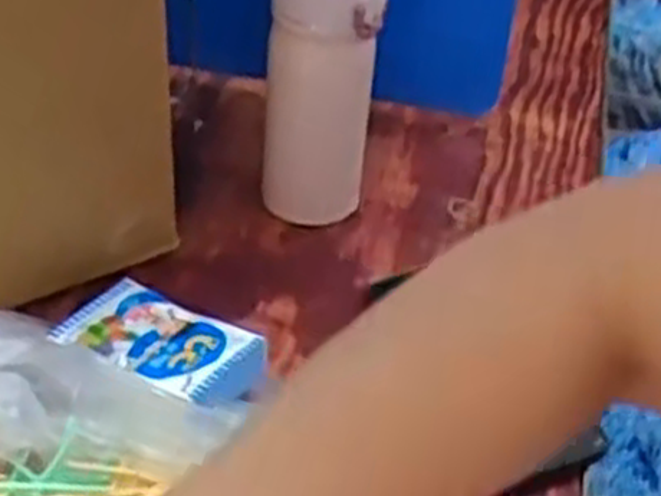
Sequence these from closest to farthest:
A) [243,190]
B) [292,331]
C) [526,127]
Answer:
[292,331] < [243,190] < [526,127]

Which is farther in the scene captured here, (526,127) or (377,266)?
(526,127)

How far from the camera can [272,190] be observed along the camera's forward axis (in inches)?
30.72

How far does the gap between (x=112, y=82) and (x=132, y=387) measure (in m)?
0.175

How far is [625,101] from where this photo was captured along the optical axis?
109.1 centimetres

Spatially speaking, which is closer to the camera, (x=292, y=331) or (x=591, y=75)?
(x=292, y=331)

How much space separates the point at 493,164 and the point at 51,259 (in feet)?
1.086

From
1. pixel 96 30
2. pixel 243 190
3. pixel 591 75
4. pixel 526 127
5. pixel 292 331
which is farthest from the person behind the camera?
pixel 591 75

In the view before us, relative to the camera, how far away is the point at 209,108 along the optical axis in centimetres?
89.6

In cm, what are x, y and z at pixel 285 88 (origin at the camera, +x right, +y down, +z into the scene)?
(-3.0, -10.4, 71.0)

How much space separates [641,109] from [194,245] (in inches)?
21.43

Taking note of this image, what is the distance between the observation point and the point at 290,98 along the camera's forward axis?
2.342ft

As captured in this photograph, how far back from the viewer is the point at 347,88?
693 mm

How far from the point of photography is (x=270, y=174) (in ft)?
2.534

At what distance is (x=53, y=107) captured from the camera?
2.039 ft

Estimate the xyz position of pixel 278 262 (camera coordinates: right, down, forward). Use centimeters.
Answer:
(-3.4, 0.9, 71.1)

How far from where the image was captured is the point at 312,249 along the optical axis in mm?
719

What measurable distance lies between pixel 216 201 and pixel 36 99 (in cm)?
18.5

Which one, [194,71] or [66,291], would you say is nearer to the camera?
[66,291]

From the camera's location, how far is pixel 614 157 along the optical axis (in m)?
1.032

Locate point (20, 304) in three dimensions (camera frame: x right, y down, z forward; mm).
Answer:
(-191, 34, 670)

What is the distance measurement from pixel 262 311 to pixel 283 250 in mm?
55

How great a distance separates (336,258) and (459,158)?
0.159 m
